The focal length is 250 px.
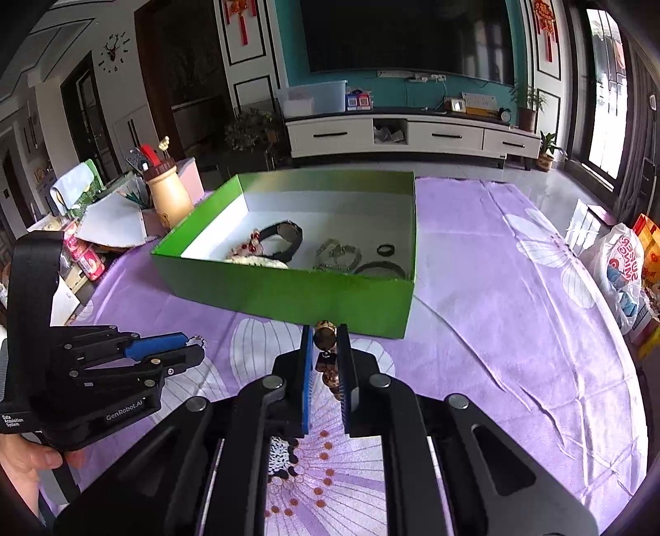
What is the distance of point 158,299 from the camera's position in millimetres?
288

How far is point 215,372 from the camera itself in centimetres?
20.5

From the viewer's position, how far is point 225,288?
9.13 inches

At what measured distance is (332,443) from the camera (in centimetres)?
15.2

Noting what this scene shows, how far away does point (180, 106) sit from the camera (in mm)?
2187

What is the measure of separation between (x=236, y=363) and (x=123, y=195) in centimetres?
34.4

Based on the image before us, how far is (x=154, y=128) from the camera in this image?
6.018ft

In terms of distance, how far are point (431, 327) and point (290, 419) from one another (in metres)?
0.187

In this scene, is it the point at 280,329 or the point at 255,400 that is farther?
the point at 280,329

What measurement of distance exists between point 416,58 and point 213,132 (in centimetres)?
284.9

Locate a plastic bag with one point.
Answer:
(622,264)

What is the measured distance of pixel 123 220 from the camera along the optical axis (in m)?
0.366

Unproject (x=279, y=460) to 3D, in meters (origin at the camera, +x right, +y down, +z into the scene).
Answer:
(-0.034, 0.140, 0.143)

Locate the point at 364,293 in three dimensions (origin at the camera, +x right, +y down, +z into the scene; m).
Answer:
(0.027, 0.019, 0.182)

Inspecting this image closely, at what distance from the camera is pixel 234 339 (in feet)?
0.764

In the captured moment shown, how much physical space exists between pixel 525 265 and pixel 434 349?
18.3cm

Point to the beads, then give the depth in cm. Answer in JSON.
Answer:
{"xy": [325, 337], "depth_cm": 12.6}

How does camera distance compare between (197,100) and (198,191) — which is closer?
(198,191)

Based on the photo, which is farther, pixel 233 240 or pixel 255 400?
pixel 233 240
